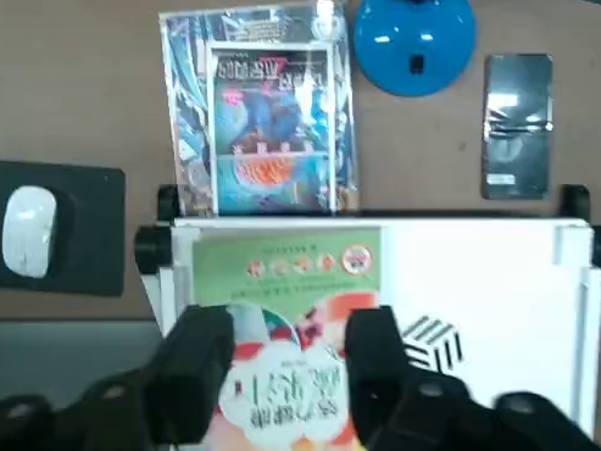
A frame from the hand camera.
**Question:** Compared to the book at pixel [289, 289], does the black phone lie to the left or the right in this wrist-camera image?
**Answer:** Right

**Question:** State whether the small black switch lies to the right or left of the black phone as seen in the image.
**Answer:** Left

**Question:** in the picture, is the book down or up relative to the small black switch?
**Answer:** Down

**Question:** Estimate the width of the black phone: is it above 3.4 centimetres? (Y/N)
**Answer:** Y

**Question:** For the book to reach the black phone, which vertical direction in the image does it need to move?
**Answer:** Up

